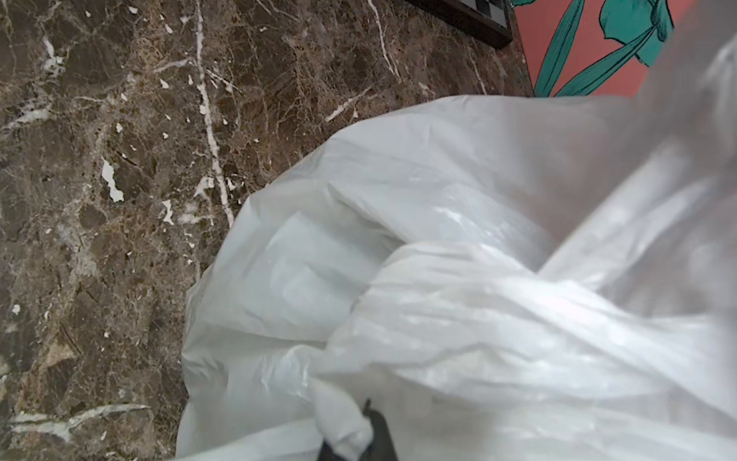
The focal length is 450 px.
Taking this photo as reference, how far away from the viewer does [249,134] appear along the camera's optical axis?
0.40 metres

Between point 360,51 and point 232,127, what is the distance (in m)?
0.20

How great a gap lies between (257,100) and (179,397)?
242mm

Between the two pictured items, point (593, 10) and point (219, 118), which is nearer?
point (219, 118)

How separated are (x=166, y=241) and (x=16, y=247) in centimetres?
9.0

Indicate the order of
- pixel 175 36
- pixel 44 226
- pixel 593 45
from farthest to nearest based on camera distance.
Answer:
1. pixel 593 45
2. pixel 175 36
3. pixel 44 226

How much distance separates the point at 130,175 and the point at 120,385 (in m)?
0.14

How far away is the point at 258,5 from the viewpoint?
0.44m

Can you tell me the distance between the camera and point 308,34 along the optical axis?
0.47 m

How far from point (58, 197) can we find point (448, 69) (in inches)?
18.89

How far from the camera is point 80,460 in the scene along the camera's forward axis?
0.27m

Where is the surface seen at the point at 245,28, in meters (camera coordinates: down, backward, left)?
(-0.189, -0.424, 0.124)

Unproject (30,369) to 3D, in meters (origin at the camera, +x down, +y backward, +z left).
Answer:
(0.077, -0.267, 0.203)

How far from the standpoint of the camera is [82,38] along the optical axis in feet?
1.09

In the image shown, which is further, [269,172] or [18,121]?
[269,172]

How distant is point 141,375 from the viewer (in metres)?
0.30

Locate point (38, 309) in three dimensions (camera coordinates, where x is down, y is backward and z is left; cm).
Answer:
(4.5, -27.6, 20.8)

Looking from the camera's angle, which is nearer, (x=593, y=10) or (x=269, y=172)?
(x=269, y=172)

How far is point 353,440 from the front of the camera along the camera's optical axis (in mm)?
84

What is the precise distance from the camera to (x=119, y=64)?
0.34 meters

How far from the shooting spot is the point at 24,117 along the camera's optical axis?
0.30m

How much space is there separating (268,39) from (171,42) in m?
0.10

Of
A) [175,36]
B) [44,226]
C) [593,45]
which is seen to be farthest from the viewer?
[593,45]
